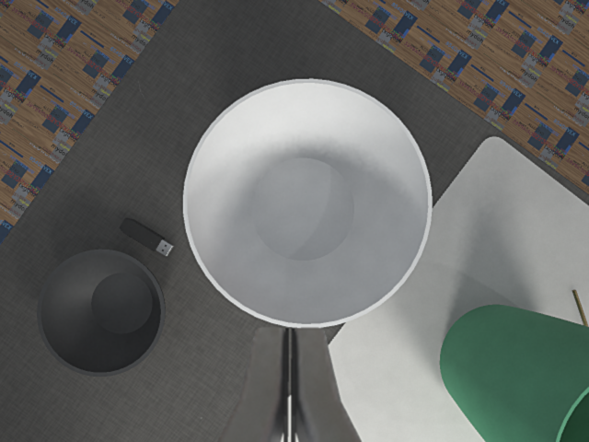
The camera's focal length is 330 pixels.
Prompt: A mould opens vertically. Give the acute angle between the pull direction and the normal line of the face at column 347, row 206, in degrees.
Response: 0

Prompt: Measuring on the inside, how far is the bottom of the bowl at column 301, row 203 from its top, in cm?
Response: 9.0

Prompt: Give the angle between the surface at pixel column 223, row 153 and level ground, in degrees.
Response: 73

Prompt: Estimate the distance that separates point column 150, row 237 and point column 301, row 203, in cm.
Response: 15.0

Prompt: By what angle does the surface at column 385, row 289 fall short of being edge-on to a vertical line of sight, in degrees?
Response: 7

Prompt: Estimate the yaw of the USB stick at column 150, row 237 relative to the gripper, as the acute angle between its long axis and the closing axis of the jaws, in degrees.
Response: 31

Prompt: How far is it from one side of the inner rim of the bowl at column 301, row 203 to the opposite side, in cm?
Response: 17.2

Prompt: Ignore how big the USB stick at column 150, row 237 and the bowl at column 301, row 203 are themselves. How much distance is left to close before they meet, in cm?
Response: 6.5

